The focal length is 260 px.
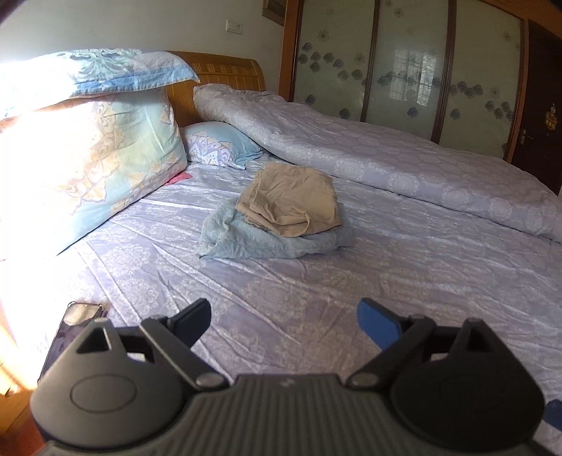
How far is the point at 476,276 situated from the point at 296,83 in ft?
7.12

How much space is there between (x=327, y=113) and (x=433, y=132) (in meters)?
0.93

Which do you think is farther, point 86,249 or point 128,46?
point 128,46

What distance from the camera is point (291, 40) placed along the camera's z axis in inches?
70.10

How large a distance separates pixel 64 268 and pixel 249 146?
0.79 meters

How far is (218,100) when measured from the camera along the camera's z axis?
101.9 cm

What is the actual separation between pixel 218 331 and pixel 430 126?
7.198 ft

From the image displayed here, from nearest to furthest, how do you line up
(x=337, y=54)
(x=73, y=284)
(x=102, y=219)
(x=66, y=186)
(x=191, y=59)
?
(x=73, y=284), (x=66, y=186), (x=102, y=219), (x=191, y=59), (x=337, y=54)

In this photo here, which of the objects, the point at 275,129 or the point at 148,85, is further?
the point at 275,129

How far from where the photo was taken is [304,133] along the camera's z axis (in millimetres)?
1053

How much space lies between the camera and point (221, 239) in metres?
0.44

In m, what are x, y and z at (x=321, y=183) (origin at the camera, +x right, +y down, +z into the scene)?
(0.070, -0.120, 0.534)

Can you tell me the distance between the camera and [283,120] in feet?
3.68

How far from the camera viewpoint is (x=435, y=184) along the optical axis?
76.0 cm

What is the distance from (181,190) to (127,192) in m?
0.17

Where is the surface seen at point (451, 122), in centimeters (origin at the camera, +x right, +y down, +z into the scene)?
(132.7, -96.2, 165.8)

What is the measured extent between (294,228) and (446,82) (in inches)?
80.57

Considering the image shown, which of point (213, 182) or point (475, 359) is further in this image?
point (213, 182)

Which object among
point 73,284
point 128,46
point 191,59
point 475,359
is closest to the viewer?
point 475,359

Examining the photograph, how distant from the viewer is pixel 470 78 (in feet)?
4.56

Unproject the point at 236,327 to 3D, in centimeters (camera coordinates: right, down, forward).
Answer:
(-7.0, 11.9, 34.2)

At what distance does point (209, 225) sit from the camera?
18.57 inches

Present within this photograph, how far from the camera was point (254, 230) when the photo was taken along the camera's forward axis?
0.49 m
